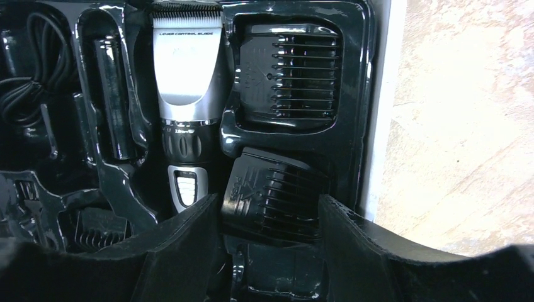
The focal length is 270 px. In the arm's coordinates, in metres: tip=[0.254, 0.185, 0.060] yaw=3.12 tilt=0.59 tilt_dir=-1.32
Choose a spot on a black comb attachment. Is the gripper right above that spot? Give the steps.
Black comb attachment: at (277, 185)
Spot straight below the gripper: (268, 203)
Offset right in the picture ≈ 0.005 m
Offset up in the picture ≈ 0.012 m
Picture right, in the arm's axes = (cos(yaw), sin(yaw)) = (cos(3.12), sin(3.12)) = (-1.000, 0.022)
Picture up, in the arm's axes = (-sin(yaw), cos(yaw)) = (-0.022, -1.000)
Move = offset right * picture right + offset up * picture up = 0.005 * (-1.000, 0.022) + 0.012 * (-0.022, -1.000) = (-0.005, -0.012) m
New position = tip + move = (0.254, 0.185) + (-0.005, -0.012) = (0.249, 0.173) m
Distance to move = sqrt((-0.005)^2 + (-0.012)^2) = 0.013 m
Lined up (within 0.02 m)? 0.013 < 0.02, so yes
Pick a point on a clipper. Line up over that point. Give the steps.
Clipper: at (193, 82)
Spot straight below the gripper: (268, 203)
Offset right in the picture ≈ -0.040 m
Offset up in the picture ≈ 0.063 m
Picture right, in the arm's axes = (cos(yaw), sin(yaw)) = (cos(3.12), sin(3.12)) = (-1.000, 0.022)
Picture up, in the arm's axes = (-sin(yaw), cos(yaw)) = (-0.022, -1.000)
Move = offset right * picture right + offset up * picture up = -0.040 * (-1.000, 0.022) + 0.063 * (-0.022, -1.000) = (0.039, -0.064) m
New position = tip + move = (0.254, 0.185) + (0.039, -0.064) = (0.293, 0.121) m
Distance to move = sqrt(0.039^2 + (-0.064)^2) = 0.075 m
Lined up to begin with (within 0.02 m)? 0.075 >= 0.02, so no
